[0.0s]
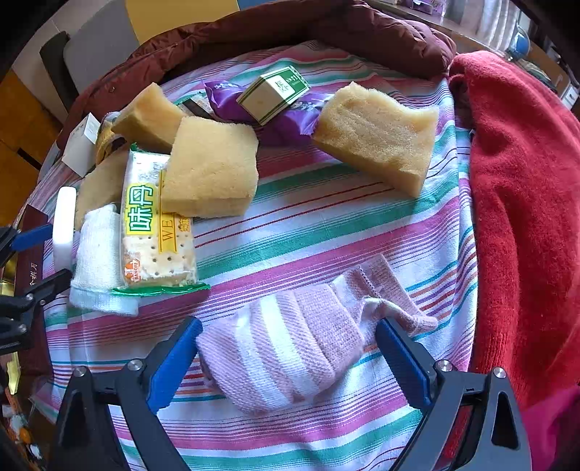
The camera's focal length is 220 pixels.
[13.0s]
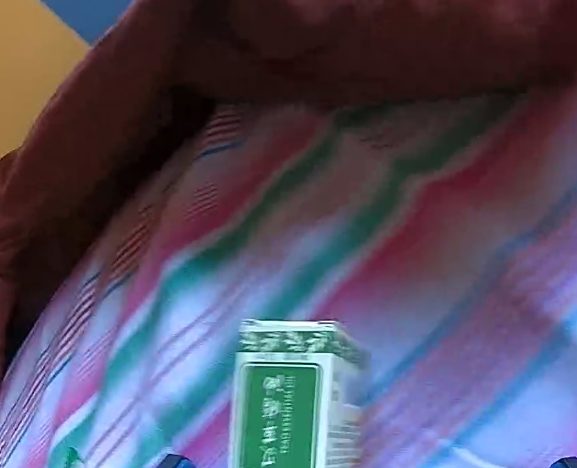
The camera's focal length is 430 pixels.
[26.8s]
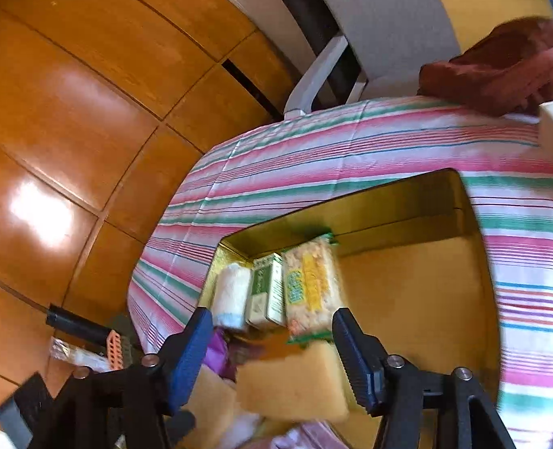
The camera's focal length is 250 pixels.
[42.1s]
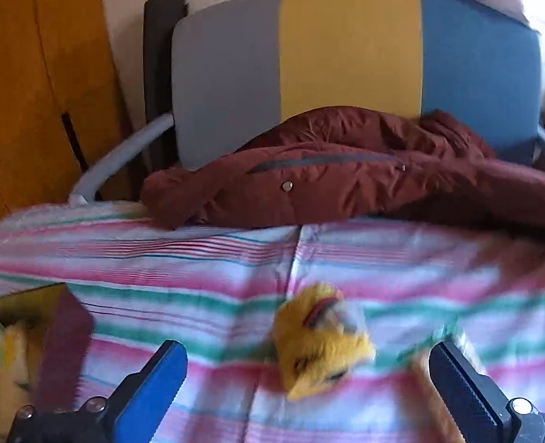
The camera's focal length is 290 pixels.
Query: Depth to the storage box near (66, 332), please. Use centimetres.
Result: 19.9 centimetres.
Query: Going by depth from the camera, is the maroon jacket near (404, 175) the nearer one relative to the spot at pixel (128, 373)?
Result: No.
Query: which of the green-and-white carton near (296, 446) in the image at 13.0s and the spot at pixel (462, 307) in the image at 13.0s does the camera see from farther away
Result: The spot at pixel (462, 307) in the image at 13.0s.
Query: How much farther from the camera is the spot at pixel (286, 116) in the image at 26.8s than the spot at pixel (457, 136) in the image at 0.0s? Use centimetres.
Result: 41.3 centimetres.
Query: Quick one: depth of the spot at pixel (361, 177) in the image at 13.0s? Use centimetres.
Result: 17.0 centimetres.
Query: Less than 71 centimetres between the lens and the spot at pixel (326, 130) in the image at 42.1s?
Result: Yes.
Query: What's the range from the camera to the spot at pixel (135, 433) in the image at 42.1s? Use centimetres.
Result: 6.3 centimetres.
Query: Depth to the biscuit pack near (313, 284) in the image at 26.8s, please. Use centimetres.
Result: 21.1 centimetres.
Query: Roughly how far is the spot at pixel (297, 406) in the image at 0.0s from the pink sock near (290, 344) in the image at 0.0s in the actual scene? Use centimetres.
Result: 4.7 centimetres.
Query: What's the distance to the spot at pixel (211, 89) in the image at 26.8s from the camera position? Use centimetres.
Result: 87.7 centimetres.
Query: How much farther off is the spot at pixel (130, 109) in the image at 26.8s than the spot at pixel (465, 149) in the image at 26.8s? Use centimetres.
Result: 48.7 centimetres.
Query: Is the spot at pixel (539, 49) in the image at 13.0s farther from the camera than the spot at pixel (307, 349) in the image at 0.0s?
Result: Yes.
